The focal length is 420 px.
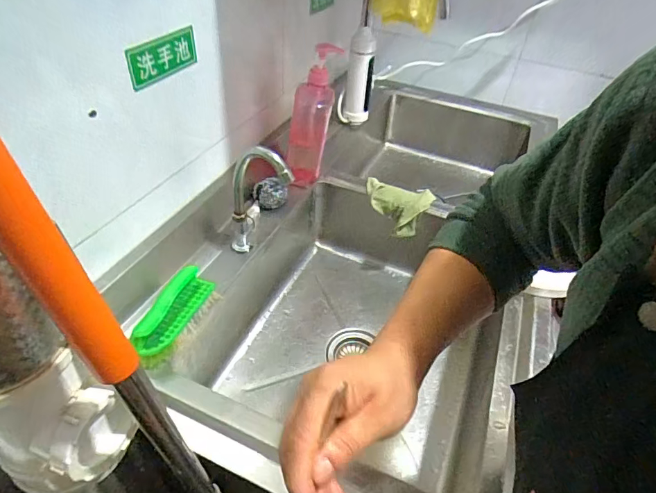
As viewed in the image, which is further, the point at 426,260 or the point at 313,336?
the point at 313,336

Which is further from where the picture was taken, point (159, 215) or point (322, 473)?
point (159, 215)

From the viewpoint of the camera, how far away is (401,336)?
0.352 metres

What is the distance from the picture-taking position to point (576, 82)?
3.932 feet

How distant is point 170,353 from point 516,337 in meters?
0.494

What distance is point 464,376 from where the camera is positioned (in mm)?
725

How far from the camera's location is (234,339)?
2.542ft

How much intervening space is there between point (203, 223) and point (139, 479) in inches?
14.98

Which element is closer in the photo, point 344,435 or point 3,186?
point 3,186

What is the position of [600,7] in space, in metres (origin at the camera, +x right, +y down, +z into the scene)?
(0.713, -0.624, 1.102)

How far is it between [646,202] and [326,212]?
73.5 centimetres

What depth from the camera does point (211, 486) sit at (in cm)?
43.1

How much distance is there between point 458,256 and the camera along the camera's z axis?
408mm

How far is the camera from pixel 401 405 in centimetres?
30.5

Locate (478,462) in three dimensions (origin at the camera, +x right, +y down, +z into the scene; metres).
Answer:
(0.189, 0.270, 0.528)

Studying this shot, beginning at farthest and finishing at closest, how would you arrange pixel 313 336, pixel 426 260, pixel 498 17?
pixel 498 17 > pixel 313 336 > pixel 426 260

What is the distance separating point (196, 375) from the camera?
649 millimetres

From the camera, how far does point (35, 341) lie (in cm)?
30.8

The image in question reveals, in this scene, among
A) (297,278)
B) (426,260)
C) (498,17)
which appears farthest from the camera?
(498,17)

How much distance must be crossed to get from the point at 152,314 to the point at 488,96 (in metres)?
1.260

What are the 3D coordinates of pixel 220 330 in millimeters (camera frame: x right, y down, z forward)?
(-183, 143, 721)

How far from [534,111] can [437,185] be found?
344 mm
